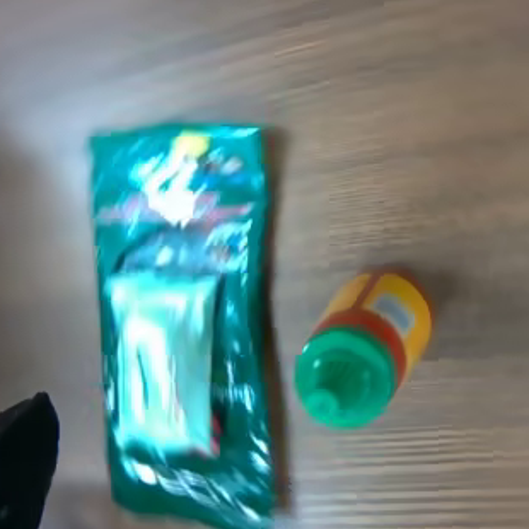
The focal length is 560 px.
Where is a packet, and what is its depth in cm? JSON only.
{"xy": [180, 188], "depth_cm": 37.8}
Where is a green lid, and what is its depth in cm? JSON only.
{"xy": [342, 362], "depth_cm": 22.0}
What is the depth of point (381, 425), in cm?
37.4
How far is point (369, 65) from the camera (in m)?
0.37
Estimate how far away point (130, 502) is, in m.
0.42
